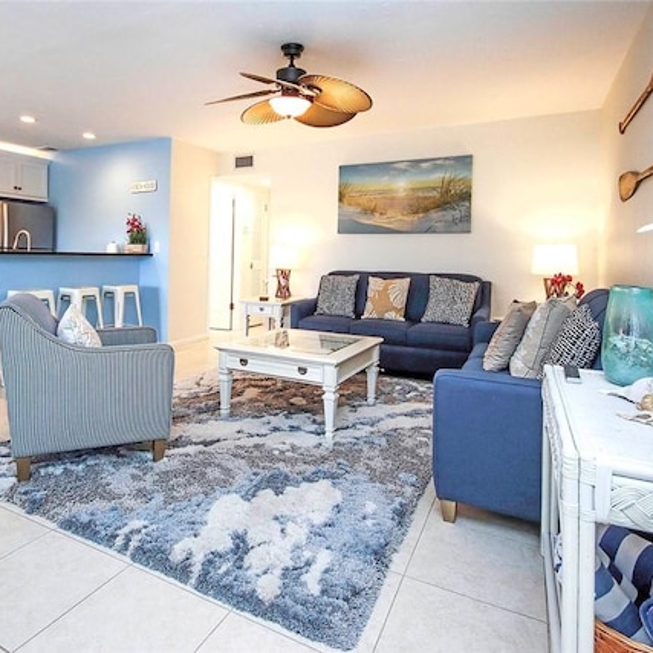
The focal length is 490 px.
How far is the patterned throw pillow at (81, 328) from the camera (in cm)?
244.5
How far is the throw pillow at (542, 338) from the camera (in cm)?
213.3
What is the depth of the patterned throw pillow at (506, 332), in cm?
242.0
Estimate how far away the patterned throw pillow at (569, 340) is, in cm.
195.9
